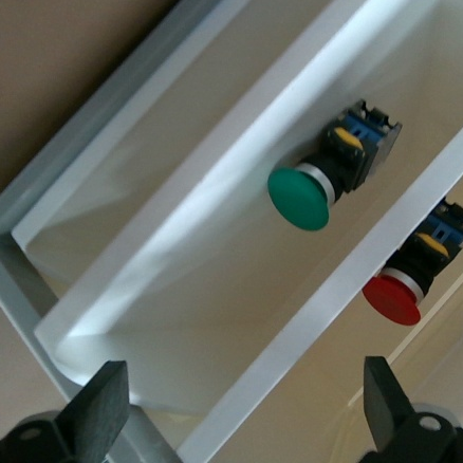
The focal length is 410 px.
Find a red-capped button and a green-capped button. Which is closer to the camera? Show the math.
Red-capped button: pixel (391, 298), depth ~ 24.3 cm
Green-capped button: pixel (297, 196), depth ~ 20.3 cm
Depths: 20.3 < 24.3
Closer to the camera: green-capped button
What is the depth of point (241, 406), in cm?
15.0
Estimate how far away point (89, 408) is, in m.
0.120
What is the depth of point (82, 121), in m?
0.204
